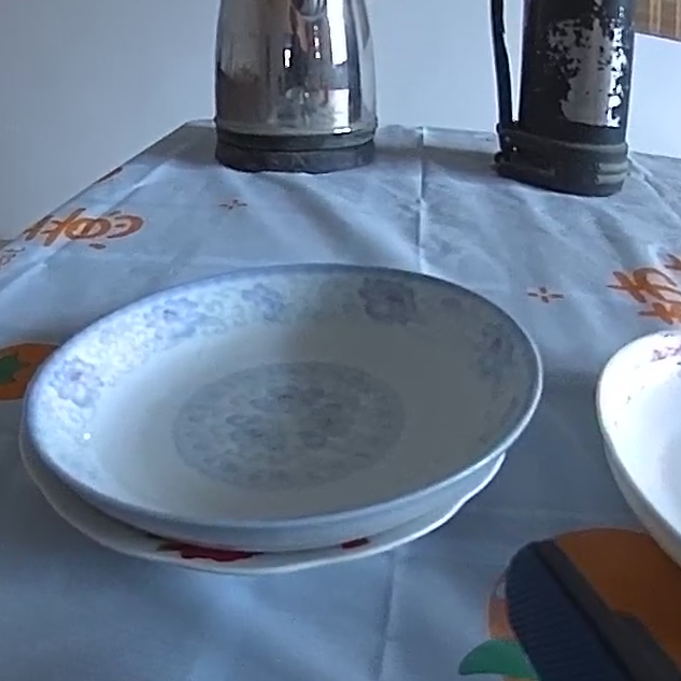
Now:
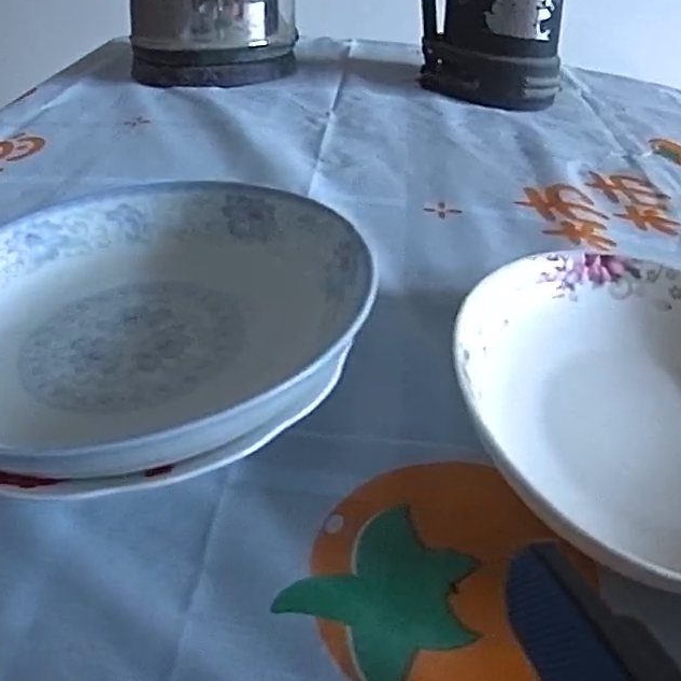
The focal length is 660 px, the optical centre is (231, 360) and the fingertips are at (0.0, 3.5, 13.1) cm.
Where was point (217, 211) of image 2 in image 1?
[354, 293]
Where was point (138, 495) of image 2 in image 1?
[323, 568]
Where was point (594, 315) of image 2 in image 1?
out of view
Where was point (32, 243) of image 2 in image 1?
[170, 319]
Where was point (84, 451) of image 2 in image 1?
[279, 524]
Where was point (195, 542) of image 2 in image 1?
[376, 612]
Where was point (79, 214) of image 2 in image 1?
[215, 292]
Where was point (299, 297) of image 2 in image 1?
[452, 377]
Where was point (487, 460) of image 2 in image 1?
[638, 526]
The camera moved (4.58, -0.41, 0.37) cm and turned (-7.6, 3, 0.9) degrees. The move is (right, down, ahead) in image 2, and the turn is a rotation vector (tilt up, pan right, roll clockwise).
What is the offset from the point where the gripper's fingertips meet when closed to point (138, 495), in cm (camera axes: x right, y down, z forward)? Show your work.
Match in image 1: (323, 568)
Lens distortion: small
Without the rotation = (323, 568) rotated by (7.6, -3, -0.9) degrees = (288, 473)
Disparity in x = 288 − 138 = 150 px
Pixels from centre = 288 − 231 = 57 px
Depth = (focal length × move right − pixels from centre × move ahead) ÷ disparity = (660 × 4.58 − 57 × 0.37) ÷ 150 = (3022.8 − 21.09) ÷ 150 = 3001.71 ÷ 150 = 20.0 cm
Right of the camera = (x − centre x) × depth ÷ focal length = (138 − 231) × 20.0 ÷ 660 = -2.8 cm
Down from the camera = (y − centre y) × depth ÷ focal length = (495 − 360) × 20.0 ÷ 660 = 4.1 cm
From the fingertips = (right, down, depth) − fingertips = (-2.8, 4.1, 20.0) − (0.0, 3.5, 13.1) = (-2.8, 0.6, 6.9) cm
Would the fingertips close on that exact spot? no
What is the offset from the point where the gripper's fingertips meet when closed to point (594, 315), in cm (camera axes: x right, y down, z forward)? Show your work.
Match in image 1: out of view, so can't triangulate
Estimated depth ≈ 25.6 cm
Right of the camera ≈ 15.8 cm
Down from the camera ≈ -1.9 cm
From the fingertips = (right, down, depth) − fingertips = (15.8, -1.9, 25.6) − (0.0, 3.5, 13.1) = (15.8, -5.4, 12.5) cm
Would the fingertips close on that exact spot? no
